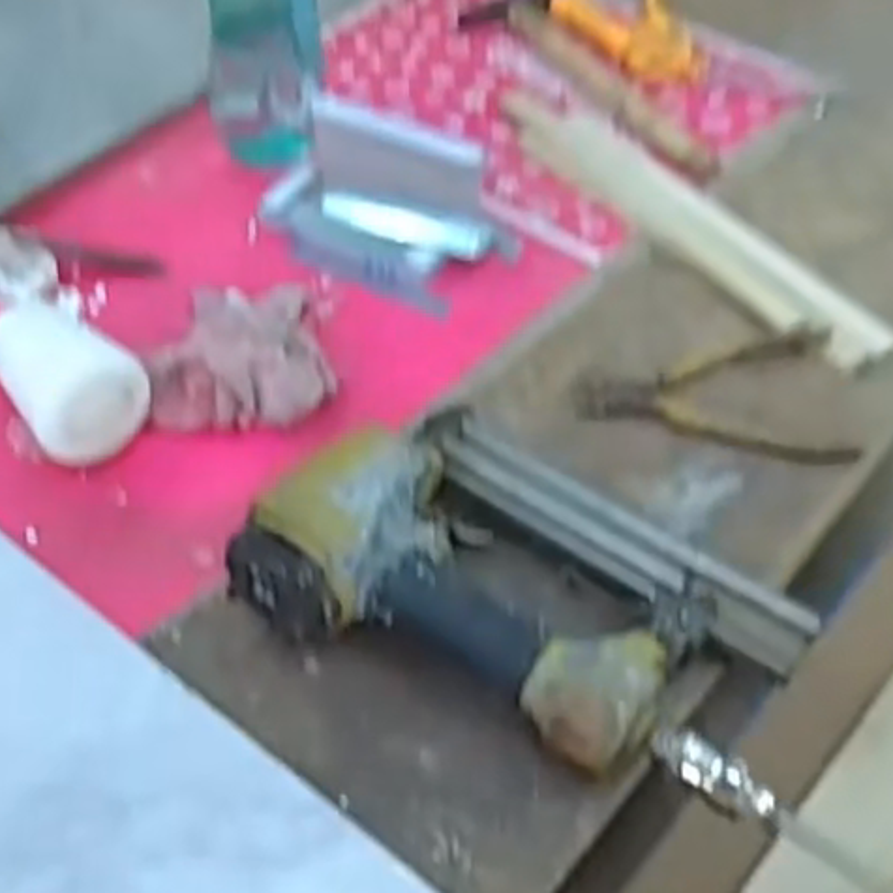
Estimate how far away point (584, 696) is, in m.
0.530
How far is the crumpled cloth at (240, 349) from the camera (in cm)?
69.5
